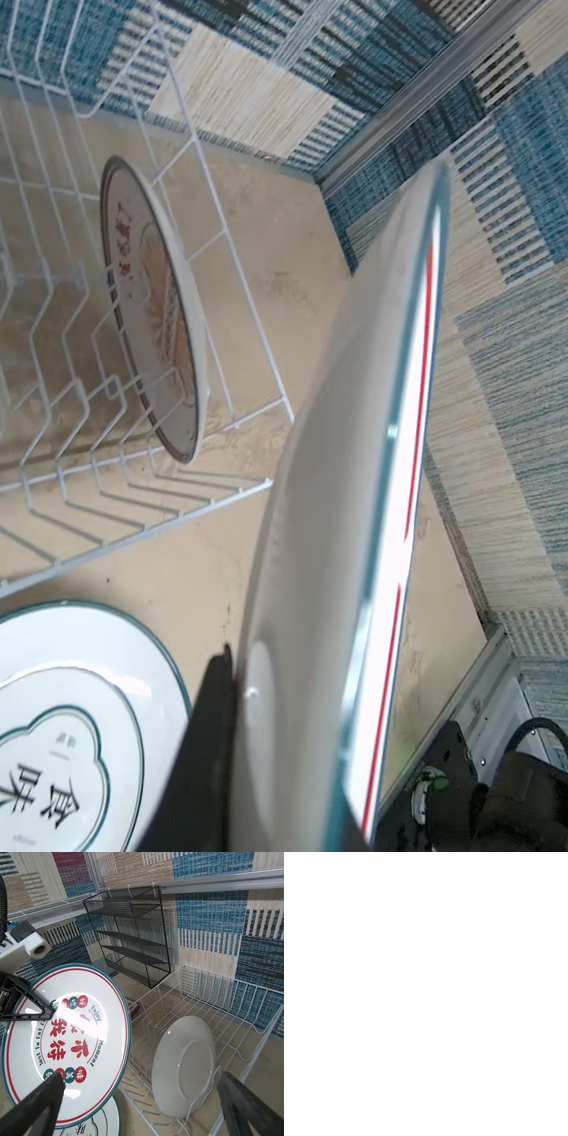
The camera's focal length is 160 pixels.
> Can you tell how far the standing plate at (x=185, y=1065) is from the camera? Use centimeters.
30.1 cm
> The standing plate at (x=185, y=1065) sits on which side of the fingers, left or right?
right
